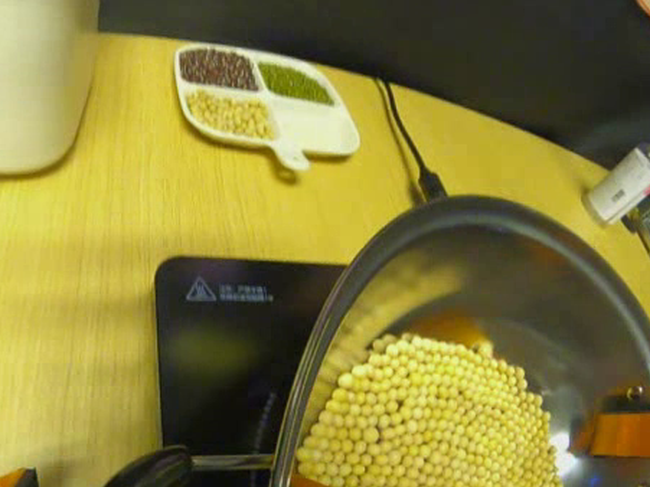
**Question:** Quick one: depth of the black cooktop located at (228, 327)?
**Answer:** 19.6 centimetres

**Question:** Which is farther from the spot the photo was taken from, the beans located at (430, 441) or the pot located at (502, 283)?
**Answer:** The pot

**Question:** What distance separates the white divided tray located at (264, 95) from the camera?
**Answer:** 38.7 centimetres

**Question:** The point at (120, 284) is how far from the camera?
**Answer:** 22.8 centimetres

**Question:** Please compute the straight-line distance between the black cooktop located at (228, 327) and the pot located at (502, 283).
**Answer:** 14.3 centimetres

**Question:** Could you estimate how far the point at (58, 424) is from the camera?
**Answer:** 16.9 centimetres

**Question:** Give an estimate of the distance between the white divided tray located at (264, 95) and the beans located at (430, 441).
**Answer:** 32.8 centimetres

**Question:** Range to the point at (447, 267)?
**Answer:** 20.8 centimetres

